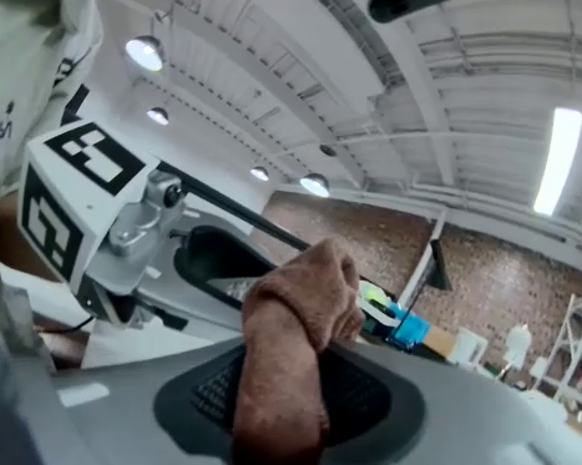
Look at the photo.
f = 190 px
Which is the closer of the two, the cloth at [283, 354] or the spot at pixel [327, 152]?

It's the cloth at [283, 354].

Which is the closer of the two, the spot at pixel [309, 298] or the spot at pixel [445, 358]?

It's the spot at pixel [309, 298].

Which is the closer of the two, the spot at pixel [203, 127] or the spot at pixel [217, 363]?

It's the spot at pixel [217, 363].

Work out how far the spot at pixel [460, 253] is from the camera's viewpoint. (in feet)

Depth: 7.1 feet.

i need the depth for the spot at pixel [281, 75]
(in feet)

7.8 feet or so.

